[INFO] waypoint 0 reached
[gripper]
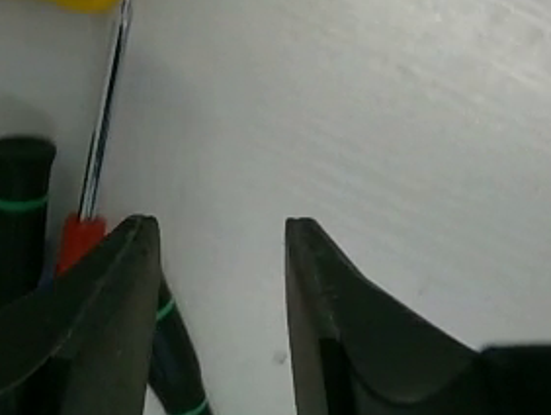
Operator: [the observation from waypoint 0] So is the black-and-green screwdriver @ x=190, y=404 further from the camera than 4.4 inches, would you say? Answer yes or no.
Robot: yes
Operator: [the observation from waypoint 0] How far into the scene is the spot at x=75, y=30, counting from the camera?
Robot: ~7.4 inches
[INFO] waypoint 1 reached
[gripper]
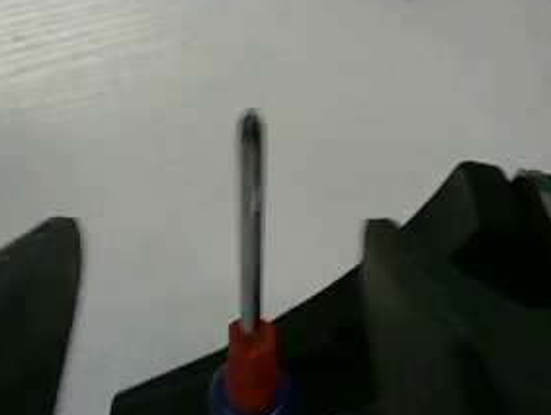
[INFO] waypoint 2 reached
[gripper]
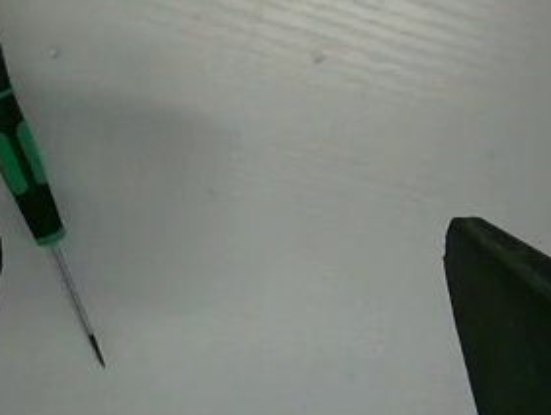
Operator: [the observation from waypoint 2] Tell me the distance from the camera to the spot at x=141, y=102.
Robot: ~9.5 inches
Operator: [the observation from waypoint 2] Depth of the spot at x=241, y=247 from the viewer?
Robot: ~10.4 inches
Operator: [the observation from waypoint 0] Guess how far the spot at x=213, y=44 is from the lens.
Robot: ~7.5 inches
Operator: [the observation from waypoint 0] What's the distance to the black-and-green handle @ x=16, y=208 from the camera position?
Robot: ~7.4 inches
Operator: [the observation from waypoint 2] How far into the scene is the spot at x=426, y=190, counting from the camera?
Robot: ~10.9 inches
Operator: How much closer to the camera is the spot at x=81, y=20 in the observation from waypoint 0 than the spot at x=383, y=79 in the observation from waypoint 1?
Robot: 12.6 inches
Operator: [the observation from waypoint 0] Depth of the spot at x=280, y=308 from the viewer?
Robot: ~8.8 inches
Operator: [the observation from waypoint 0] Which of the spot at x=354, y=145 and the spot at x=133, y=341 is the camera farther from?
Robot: the spot at x=354, y=145
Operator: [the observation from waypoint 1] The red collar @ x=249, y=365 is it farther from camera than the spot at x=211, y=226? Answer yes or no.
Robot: no
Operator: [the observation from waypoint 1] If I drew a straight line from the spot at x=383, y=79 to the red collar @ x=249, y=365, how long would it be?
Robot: ~14.2 inches
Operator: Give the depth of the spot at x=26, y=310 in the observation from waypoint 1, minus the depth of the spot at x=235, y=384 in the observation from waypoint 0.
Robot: -4.7 inches
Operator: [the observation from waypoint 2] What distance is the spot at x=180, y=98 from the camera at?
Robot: ~9.6 inches
